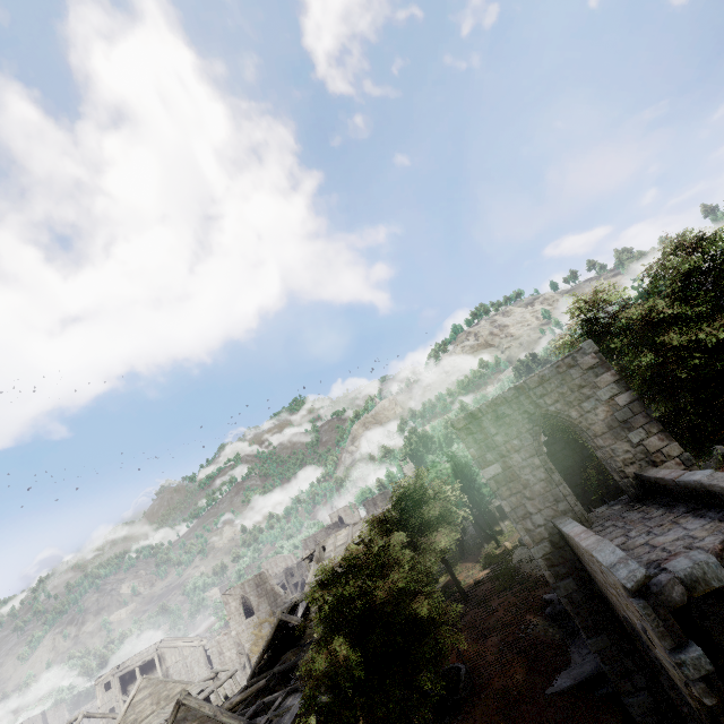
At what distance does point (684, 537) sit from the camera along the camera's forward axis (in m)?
8.27

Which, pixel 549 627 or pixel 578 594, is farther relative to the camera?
pixel 549 627

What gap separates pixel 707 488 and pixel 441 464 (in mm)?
24751

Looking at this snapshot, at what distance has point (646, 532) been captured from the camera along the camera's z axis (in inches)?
377

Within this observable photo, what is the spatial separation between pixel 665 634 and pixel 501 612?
607 inches

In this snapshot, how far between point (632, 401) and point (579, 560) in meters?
5.71

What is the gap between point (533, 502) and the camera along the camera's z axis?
42.2 feet

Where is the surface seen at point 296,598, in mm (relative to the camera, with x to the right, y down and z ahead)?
(-5177, 18863, 28812)

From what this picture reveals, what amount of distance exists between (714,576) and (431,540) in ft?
31.5

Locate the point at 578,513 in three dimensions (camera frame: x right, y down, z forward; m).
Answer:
(7.39, 5.15, 12.34)

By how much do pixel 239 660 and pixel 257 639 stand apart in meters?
4.57

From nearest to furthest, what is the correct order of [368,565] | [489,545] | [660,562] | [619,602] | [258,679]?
[660,562] < [619,602] < [368,565] < [258,679] < [489,545]

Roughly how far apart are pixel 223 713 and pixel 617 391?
2282cm

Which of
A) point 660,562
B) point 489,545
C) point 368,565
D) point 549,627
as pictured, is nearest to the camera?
point 660,562

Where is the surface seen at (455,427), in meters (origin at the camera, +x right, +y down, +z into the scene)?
(3.66, 2.55, 14.21)

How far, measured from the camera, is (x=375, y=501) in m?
69.5

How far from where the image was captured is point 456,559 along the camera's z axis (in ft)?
116

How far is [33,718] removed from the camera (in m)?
63.5

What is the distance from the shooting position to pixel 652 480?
11.2 meters

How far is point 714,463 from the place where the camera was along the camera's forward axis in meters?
20.6

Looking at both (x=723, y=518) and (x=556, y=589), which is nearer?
(x=723, y=518)

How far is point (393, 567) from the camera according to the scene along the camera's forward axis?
14406 mm
